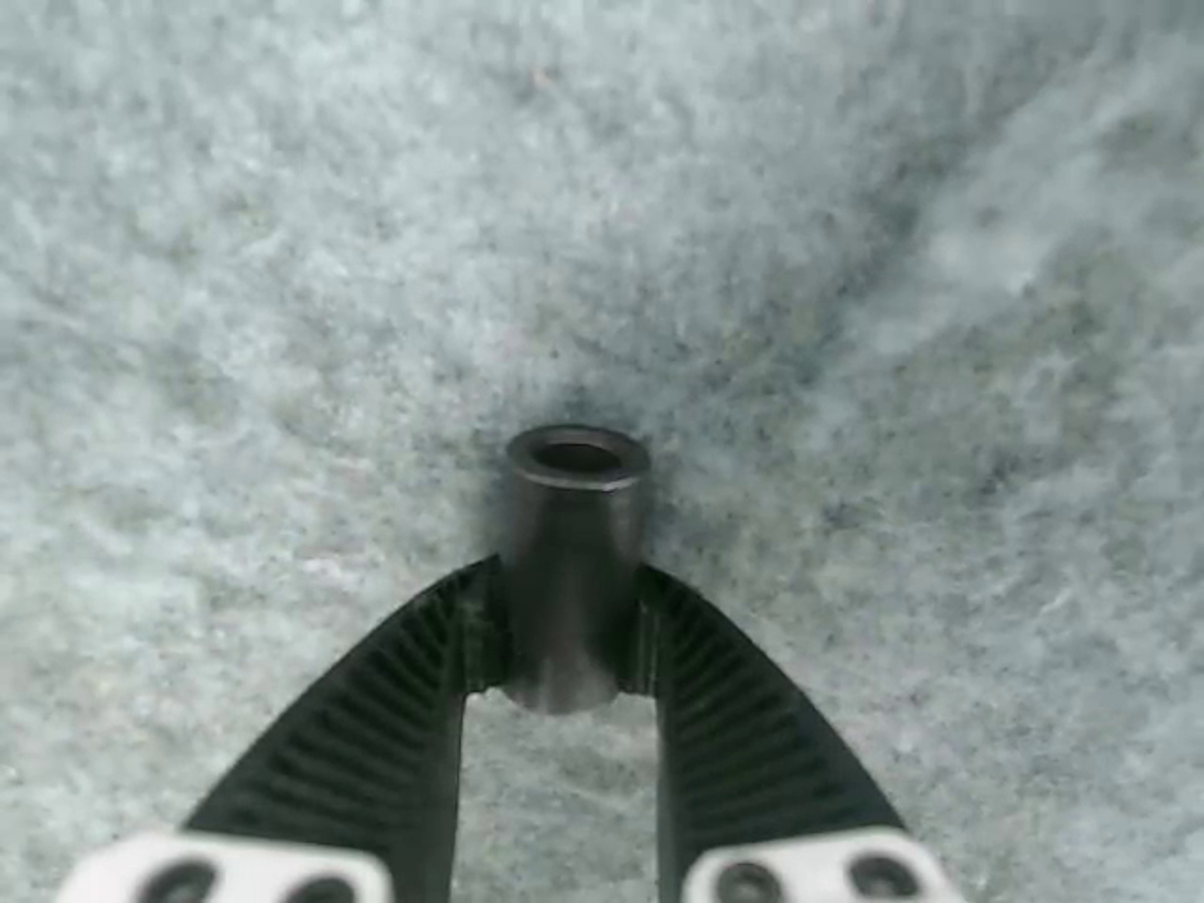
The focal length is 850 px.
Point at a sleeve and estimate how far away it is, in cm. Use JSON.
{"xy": [569, 537], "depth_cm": 10.1}
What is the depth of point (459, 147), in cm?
9.8
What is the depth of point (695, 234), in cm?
10.2
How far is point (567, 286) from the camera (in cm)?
10.5
